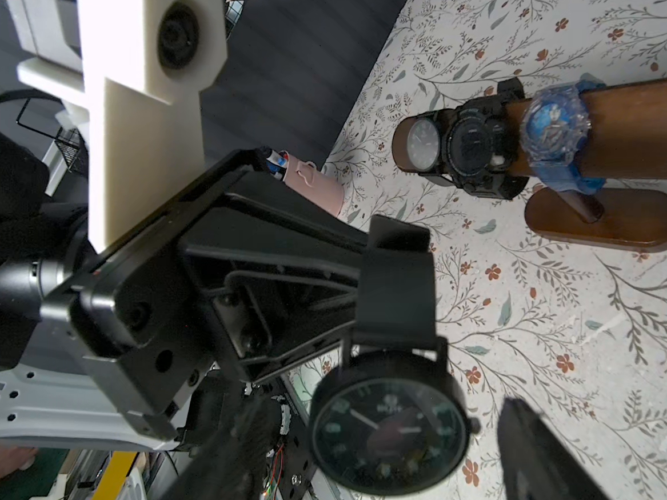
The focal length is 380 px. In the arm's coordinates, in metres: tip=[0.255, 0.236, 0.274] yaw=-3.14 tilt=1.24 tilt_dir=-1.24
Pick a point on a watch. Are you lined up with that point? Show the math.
Watch: at (390, 434)
Where the gripper would land, going straight down: (389, 419)
Gap right in the picture ~ 0.005 m
Gap up in the picture ~ -0.004 m
Picture right, in the arm's axes = (cos(yaw), sin(yaw)) = (cos(-3.14), sin(-3.14)) = (-1.000, -0.002)
Picture up, in the arm's axes = (-sin(yaw), cos(yaw)) = (0.002, -1.000)
Move = gap right * picture right + gap up * picture up = 0.005 * (-1.000, -0.002) + (-0.004) * (0.002, -1.000) = (-0.005, 0.004) m
Goal = tip + move = (0.255, 0.236) + (-0.005, 0.004) = (0.250, 0.240) m
Length of the move = sqrt((-0.005)**2 + 0.004**2) = 0.006 m
Lined up (within 0.02 m)? 0.006 < 0.02, so yes
